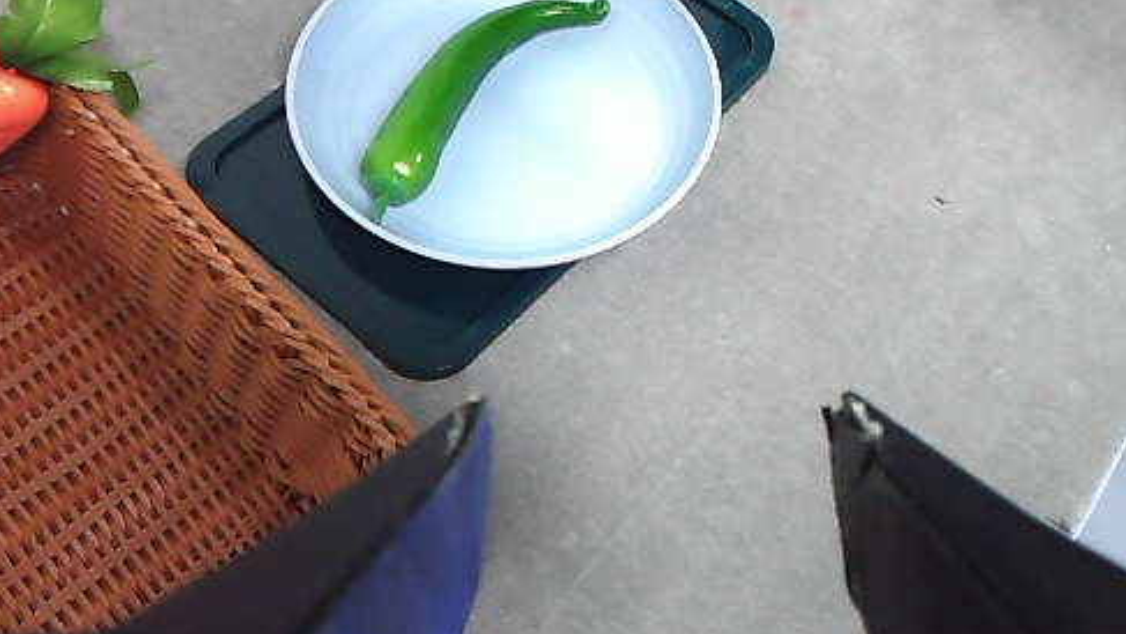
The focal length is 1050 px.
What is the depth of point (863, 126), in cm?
54.2
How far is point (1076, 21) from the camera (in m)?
0.601
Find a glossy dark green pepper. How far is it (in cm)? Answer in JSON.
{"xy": [403, 158], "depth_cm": 46.4}
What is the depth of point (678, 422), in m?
0.443
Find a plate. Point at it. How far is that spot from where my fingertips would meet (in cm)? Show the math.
Where the fingertips would meet: at (664, 431), depth ≈ 13.3 cm
Plate: at (588, 130), depth ≈ 51.4 cm
Forward = object depth - fingertip depth = 51.4 - 13.3 = 38.1 cm
Right of the fingertips ≈ -3.7 cm
Down from the fingertips ≈ -7.0 cm
Straight-line distance = √(forward² + right² + down²) = √(38.1² + (-3.7)² + (-7.0)²) = 38.9 cm
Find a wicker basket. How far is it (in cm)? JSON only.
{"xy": [130, 403], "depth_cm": 40.9}
